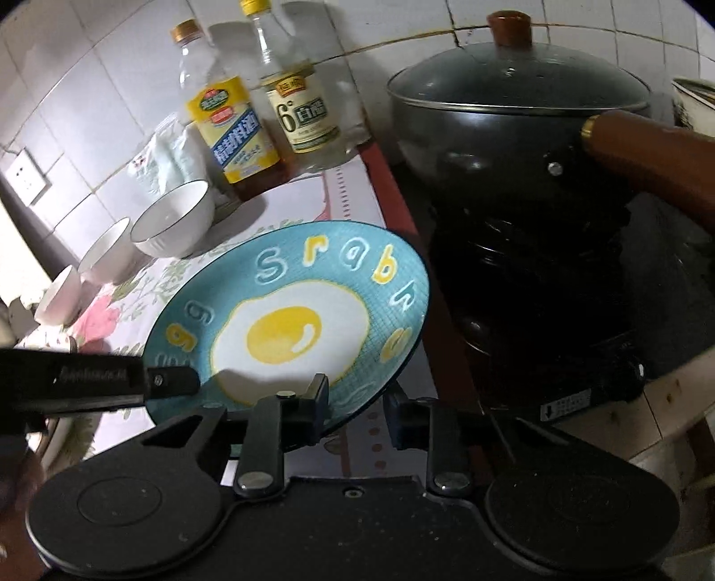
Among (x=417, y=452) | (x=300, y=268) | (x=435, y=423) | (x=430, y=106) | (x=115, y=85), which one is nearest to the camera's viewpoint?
(x=435, y=423)

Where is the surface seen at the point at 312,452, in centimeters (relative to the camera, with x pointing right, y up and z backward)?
(-2.3, -8.1, -17.7)

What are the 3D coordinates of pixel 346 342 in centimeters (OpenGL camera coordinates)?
(-0.4, -1.9, -19.5)

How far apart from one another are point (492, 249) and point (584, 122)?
140mm

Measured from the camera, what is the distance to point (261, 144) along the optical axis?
1.192 feet

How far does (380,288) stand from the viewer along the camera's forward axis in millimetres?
203

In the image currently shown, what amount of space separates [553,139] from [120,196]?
0.584 meters

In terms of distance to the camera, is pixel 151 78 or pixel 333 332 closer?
pixel 333 332

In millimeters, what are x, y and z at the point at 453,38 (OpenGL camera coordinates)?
(132, 357, -314)

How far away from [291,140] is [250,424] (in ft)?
1.250

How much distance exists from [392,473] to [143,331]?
29.7cm

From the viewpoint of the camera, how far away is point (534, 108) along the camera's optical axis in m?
0.146

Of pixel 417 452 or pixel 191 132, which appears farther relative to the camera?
pixel 191 132

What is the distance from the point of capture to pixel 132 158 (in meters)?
0.390

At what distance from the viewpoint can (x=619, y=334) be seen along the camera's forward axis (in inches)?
8.15

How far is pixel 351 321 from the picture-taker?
0.202m

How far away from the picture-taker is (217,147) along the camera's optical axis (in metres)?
0.353

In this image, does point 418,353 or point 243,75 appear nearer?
point 418,353

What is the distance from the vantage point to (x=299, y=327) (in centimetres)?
21.3

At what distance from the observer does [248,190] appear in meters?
0.404

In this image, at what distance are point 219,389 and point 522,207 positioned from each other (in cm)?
24.0

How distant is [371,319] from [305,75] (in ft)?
0.984

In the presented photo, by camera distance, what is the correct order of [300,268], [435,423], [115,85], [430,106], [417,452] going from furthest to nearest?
[115,85] → [300,268] → [430,106] → [417,452] → [435,423]
